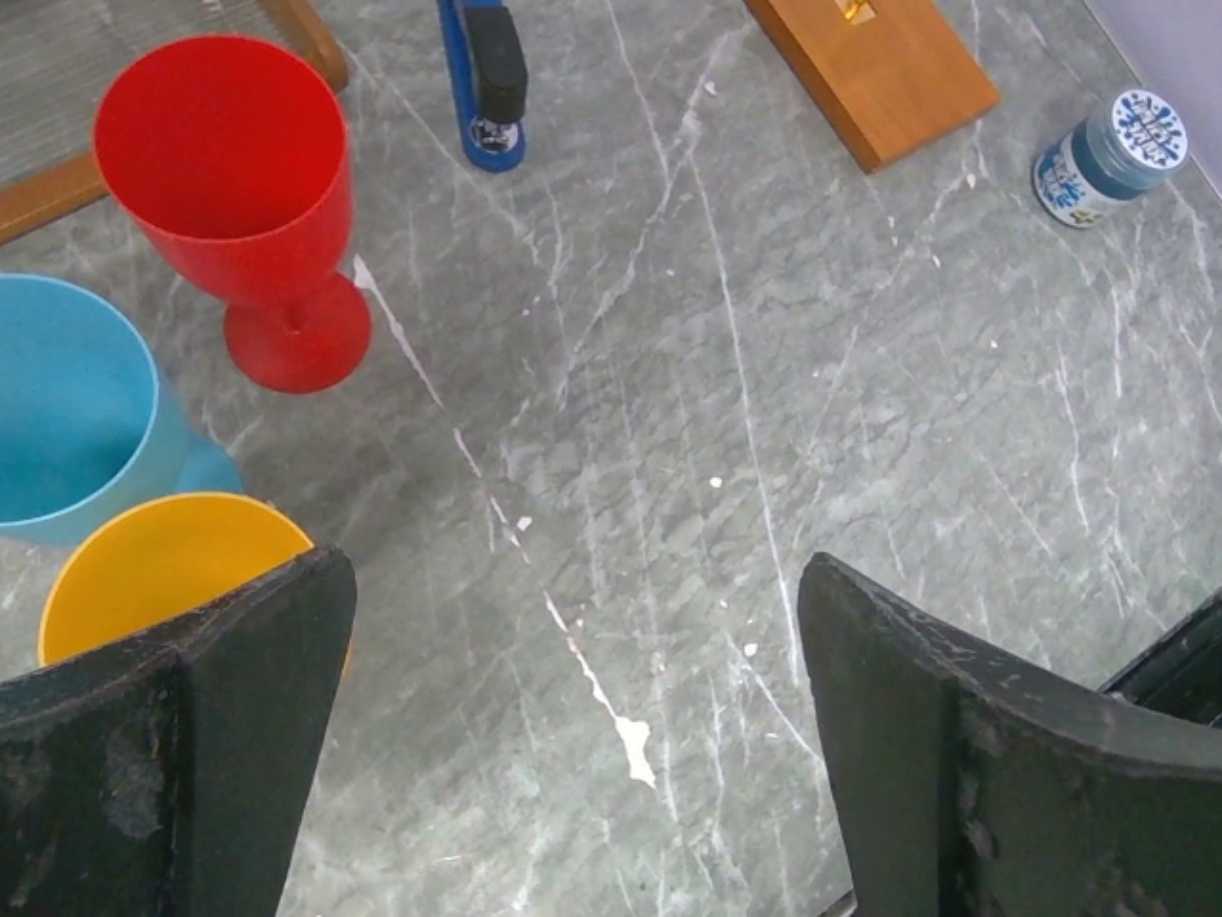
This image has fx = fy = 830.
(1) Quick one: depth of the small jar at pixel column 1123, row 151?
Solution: 0.519 meters.
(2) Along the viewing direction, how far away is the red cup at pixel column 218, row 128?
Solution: 0.325 meters.
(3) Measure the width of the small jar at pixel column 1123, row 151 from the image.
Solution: 0.060 meters.
